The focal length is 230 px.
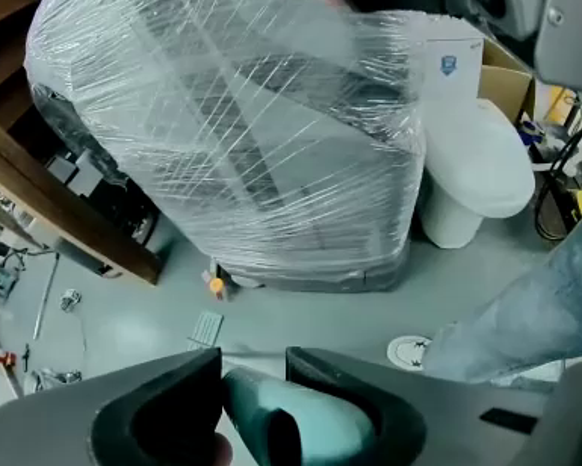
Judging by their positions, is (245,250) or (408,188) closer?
(408,188)

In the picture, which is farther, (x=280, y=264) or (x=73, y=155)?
(x=73, y=155)

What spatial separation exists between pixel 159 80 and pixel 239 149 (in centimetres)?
17.9

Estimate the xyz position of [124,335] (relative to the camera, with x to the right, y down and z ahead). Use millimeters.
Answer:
(-993, 629, 1084)

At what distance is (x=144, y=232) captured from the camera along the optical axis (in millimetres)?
1421

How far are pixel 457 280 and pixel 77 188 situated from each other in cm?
199.8

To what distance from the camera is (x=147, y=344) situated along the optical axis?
40.64 inches

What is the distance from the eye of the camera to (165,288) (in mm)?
1203

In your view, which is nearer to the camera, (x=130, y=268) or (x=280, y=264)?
(x=280, y=264)

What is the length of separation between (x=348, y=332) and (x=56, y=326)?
221.5 centimetres

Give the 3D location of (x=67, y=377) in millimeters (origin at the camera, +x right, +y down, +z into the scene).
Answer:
(-1451, 978, 911)

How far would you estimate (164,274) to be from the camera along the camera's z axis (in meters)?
1.26

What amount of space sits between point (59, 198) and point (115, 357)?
98.2 centimetres

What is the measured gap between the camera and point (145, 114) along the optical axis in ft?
1.09

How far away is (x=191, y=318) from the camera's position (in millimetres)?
1076

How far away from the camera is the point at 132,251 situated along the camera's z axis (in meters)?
1.06

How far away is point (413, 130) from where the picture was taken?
402 mm

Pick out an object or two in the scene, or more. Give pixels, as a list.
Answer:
- mop handle (301, 438)
